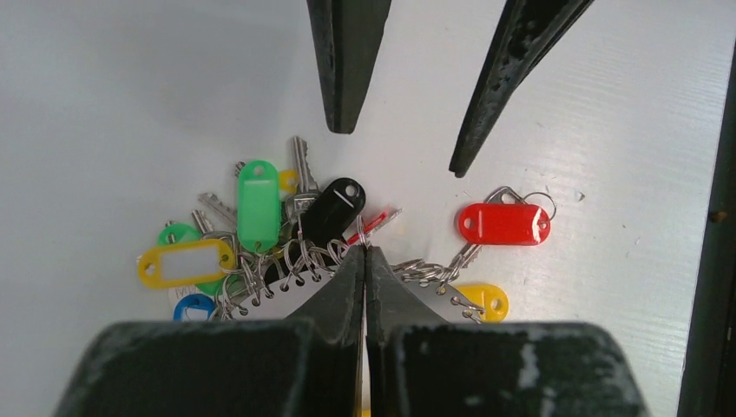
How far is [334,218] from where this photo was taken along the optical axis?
19.3cm

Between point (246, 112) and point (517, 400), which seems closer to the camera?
point (517, 400)

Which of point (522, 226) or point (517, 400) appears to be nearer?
point (517, 400)

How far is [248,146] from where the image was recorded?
211 mm

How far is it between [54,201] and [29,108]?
0.189ft

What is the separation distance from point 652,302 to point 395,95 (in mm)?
180

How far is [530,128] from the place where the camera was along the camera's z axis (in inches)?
8.32

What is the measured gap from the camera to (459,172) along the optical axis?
0.111m

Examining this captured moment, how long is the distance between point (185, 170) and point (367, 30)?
0.147 metres

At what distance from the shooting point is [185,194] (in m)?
0.208

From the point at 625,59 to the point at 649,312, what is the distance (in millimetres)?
144

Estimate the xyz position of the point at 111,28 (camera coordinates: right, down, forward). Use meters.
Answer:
(-0.154, -0.109, 0.220)

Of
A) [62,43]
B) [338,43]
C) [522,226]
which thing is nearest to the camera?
[338,43]

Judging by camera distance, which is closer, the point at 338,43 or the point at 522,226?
the point at 338,43

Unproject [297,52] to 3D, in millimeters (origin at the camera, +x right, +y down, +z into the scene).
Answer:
(-43, -93, 217)

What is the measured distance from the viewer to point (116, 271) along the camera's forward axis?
0.665 ft

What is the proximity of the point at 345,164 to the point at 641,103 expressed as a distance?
174 mm

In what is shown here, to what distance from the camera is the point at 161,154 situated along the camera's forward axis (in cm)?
21.1

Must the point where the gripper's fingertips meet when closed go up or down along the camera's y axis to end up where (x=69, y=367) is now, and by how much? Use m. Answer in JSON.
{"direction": "down", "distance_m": 0.066}

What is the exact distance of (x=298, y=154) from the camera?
20.8 centimetres

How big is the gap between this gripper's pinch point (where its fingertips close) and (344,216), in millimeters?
48

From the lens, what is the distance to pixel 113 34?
21.9 cm

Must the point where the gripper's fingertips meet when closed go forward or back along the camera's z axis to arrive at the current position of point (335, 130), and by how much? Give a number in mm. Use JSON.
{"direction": "back", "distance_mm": 30}

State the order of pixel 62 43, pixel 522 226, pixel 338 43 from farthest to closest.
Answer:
1. pixel 62 43
2. pixel 522 226
3. pixel 338 43

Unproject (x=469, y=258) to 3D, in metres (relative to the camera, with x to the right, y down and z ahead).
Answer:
(0.053, 0.025, 0.201)

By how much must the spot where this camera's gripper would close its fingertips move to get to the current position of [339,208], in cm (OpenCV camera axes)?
(-1.4, -1.9, 4.5)

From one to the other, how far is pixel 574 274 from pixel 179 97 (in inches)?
9.54
